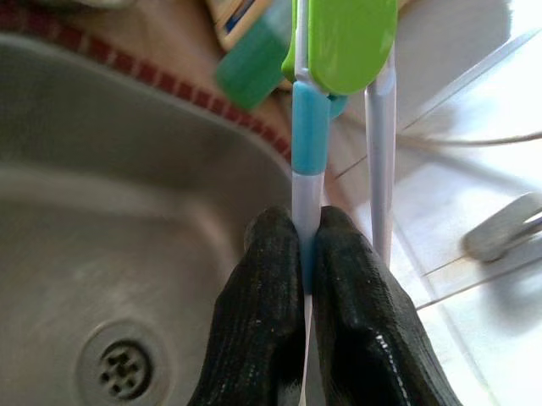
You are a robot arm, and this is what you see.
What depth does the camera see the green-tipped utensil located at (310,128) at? Approximately 7.6 centimetres.
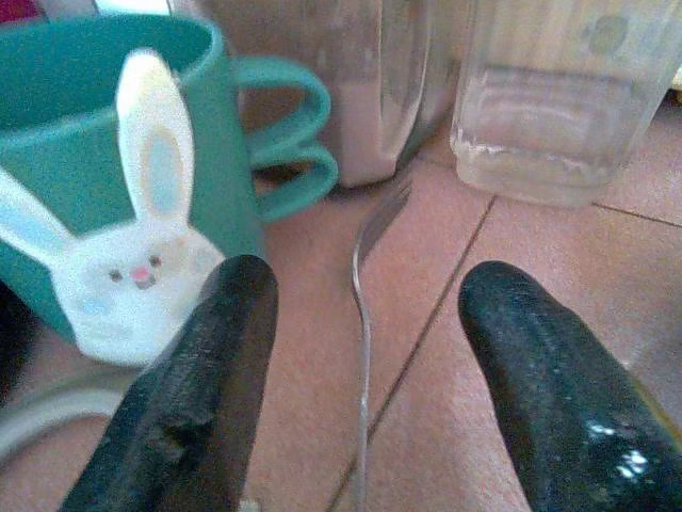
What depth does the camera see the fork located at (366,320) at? Approximately 15.7 centimetres.
